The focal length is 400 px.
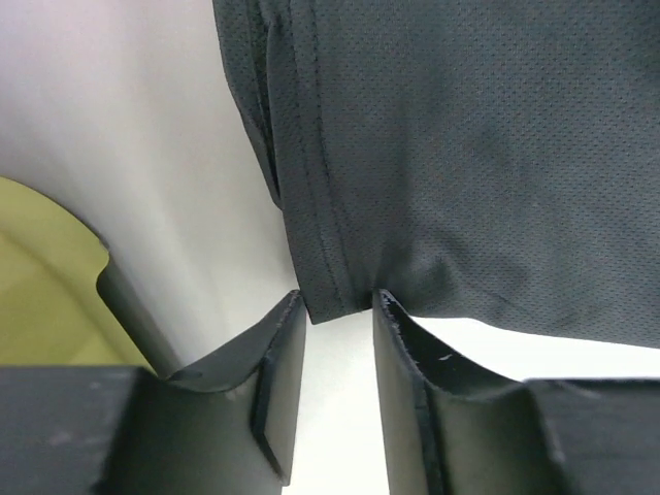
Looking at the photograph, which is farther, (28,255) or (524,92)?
(28,255)

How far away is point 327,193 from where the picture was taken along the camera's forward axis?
0.129 metres

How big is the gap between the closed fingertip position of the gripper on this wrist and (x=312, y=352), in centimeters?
3.8

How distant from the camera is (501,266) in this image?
12.9cm

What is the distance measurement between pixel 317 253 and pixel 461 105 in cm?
6.4

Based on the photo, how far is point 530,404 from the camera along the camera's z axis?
0.032 m

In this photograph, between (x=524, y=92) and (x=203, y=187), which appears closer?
(x=524, y=92)

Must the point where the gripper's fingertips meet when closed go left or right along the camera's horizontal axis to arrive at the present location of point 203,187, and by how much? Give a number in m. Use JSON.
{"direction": "left", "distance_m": 0.047}

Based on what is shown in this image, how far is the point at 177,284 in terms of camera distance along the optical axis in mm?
170

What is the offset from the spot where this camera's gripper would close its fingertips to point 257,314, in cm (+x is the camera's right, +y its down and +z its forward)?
(-3.4, 0.9, 2.0)

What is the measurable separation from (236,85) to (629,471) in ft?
0.389

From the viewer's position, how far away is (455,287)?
135 millimetres

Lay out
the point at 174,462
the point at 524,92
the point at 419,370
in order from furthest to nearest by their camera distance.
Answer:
the point at 524,92, the point at 419,370, the point at 174,462

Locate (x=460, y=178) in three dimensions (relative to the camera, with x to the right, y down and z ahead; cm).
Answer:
(3.7, -2.0, 11.8)

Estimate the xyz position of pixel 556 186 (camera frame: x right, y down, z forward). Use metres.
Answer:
(0.063, -0.018, 0.114)

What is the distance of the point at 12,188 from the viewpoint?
0.495 ft

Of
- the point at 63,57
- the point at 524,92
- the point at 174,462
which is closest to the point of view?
the point at 174,462

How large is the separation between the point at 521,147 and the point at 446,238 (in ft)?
0.113

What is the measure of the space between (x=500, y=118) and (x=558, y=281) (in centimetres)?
5.6

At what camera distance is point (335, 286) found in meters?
0.143

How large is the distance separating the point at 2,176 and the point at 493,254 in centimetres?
18.8

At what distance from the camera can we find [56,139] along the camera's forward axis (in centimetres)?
14.4

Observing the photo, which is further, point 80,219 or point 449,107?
point 80,219

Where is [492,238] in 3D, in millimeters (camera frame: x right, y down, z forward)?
(49, -3, 125)

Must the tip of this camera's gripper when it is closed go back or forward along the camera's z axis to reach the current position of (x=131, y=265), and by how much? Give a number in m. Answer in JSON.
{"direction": "forward", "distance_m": 0.021}

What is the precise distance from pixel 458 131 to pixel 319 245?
0.056 metres

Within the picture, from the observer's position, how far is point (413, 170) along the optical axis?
0.394 feet
